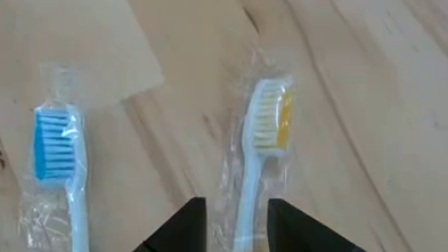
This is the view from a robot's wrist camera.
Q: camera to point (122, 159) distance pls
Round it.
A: 14 centimeters
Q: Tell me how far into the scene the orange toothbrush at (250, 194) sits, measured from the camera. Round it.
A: 14 centimeters
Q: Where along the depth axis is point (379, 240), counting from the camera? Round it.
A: 14 centimeters
